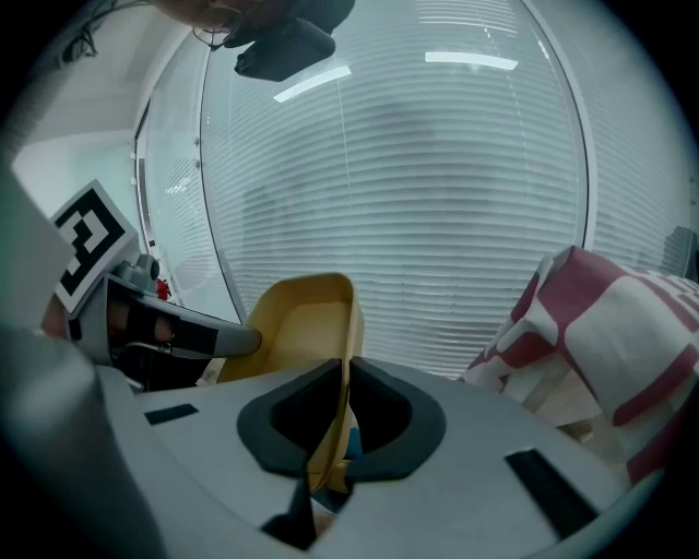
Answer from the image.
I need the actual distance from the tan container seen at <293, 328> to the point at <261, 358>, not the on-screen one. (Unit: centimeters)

4.7 centimeters

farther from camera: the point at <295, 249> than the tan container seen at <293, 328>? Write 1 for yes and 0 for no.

1

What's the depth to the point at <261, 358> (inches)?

5.8 inches

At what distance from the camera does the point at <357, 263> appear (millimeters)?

369 millimeters

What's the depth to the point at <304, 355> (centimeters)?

14.9 centimeters

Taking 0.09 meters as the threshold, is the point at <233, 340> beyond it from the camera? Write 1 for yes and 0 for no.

1

